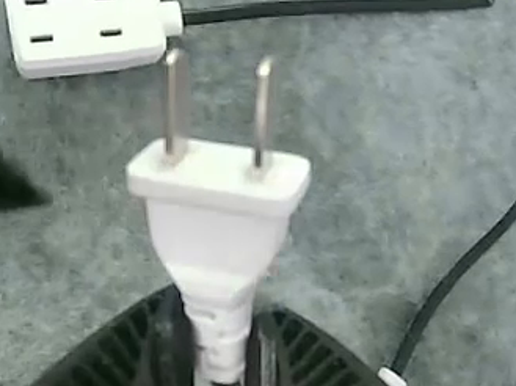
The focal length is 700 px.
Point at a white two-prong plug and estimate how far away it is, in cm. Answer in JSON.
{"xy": [220, 200], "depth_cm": 9.7}
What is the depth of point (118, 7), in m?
0.23
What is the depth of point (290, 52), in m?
0.27
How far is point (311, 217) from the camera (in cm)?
26.7
